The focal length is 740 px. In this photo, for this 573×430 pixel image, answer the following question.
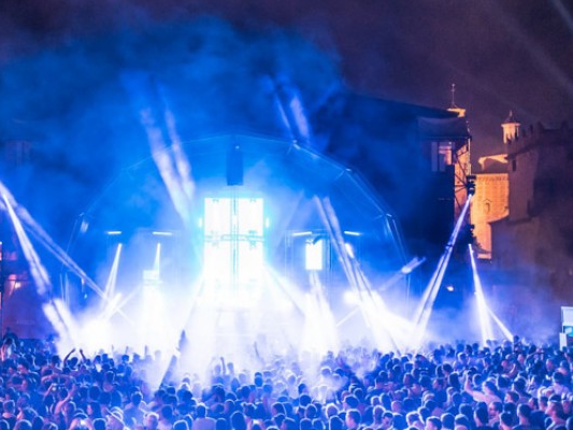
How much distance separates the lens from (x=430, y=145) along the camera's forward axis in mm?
30647

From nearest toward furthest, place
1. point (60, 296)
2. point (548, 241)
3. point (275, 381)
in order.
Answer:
1. point (275, 381)
2. point (60, 296)
3. point (548, 241)

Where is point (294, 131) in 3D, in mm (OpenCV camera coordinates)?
(236, -3050, 27601)

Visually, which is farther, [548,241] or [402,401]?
[548,241]

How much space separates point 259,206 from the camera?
1258 inches

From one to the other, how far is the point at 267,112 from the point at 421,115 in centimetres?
665

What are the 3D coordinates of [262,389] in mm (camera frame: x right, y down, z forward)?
(-367, 2663, 11277)

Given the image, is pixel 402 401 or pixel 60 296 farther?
pixel 60 296

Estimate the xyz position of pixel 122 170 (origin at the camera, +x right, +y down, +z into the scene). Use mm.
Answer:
(-6088, -1654, 27078)

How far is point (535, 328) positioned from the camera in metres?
41.1

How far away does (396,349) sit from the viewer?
2043 centimetres

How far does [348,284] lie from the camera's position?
30.5 m

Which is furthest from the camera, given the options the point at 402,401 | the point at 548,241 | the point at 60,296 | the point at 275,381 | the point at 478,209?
the point at 478,209

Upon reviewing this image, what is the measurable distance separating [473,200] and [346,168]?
41312 millimetres

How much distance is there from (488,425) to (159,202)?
2473 centimetres

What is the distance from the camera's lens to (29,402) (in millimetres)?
10648

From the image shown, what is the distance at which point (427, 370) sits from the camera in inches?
539

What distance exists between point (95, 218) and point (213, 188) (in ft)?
18.9

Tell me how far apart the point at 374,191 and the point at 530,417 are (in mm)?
19204

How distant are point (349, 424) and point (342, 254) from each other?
22.3 m

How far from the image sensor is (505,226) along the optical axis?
51851 millimetres

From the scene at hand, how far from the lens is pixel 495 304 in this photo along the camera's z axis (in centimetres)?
4576

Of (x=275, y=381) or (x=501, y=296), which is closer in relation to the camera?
(x=275, y=381)
